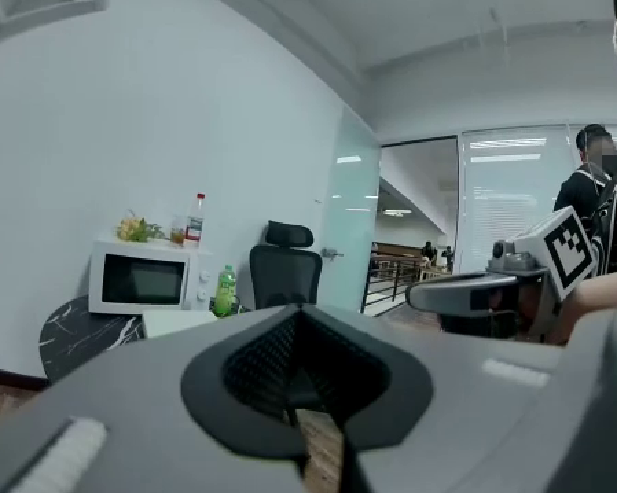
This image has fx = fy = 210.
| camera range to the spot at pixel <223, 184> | 42.5in. |
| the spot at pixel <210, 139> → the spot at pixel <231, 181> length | 10.6in. |
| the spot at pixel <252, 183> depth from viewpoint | 47.7in. |
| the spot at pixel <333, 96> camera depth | 64.5in. |
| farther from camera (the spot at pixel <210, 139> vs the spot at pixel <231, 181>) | The spot at pixel <231, 181>. |
